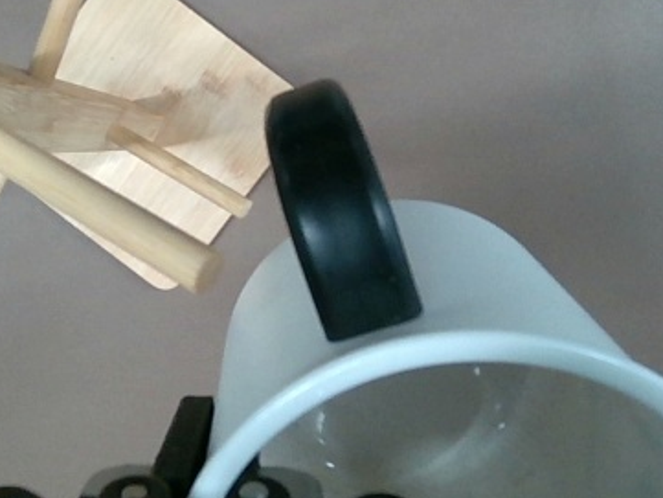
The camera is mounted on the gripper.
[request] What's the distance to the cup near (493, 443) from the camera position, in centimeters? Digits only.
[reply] 21.1
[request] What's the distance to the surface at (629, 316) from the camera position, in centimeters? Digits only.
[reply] 50.6
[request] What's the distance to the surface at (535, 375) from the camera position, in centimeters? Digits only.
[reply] 20.3
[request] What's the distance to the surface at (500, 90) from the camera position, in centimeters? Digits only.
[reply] 47.9
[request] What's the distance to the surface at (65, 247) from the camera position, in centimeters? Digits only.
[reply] 47.6
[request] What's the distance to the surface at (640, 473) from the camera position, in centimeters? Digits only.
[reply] 15.6
